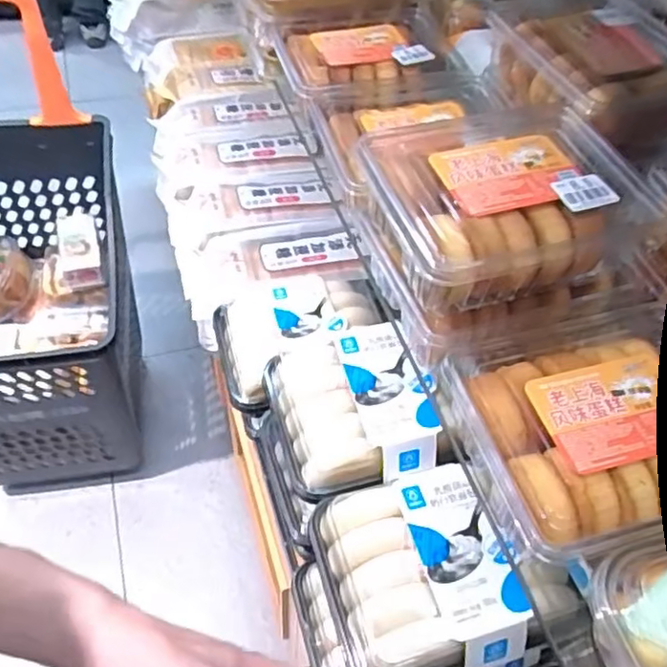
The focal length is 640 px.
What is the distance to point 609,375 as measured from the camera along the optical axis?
42.1cm

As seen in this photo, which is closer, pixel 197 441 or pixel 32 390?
pixel 32 390

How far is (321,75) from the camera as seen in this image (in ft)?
2.118

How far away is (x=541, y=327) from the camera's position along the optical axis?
448 mm

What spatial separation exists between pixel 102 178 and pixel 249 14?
498 mm

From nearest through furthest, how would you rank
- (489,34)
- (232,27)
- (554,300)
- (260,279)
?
(554,300)
(489,34)
(260,279)
(232,27)

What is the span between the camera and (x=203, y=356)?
60.39 inches

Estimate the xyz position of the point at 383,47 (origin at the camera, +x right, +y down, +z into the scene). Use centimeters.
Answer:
(5.3, -30.2, 67.5)

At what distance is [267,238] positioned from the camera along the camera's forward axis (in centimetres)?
85.6

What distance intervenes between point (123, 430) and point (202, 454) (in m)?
0.222

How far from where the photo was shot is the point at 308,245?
0.850 metres

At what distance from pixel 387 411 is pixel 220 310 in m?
0.287

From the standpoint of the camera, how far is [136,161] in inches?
73.48

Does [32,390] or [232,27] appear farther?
[232,27]

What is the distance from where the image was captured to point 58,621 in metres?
0.285

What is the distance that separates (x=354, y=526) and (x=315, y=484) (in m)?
0.056

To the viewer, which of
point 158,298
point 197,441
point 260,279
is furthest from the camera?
point 158,298

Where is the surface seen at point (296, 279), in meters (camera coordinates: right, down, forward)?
(-0.046, -0.067, 0.798)

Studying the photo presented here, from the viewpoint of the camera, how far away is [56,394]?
104.9cm

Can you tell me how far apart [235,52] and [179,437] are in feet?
2.647

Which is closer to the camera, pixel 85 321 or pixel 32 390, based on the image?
pixel 32 390

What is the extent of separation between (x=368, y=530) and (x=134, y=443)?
847 mm

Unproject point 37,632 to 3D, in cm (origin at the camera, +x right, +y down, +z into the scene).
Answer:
(-13.3, 13.5, 28.8)
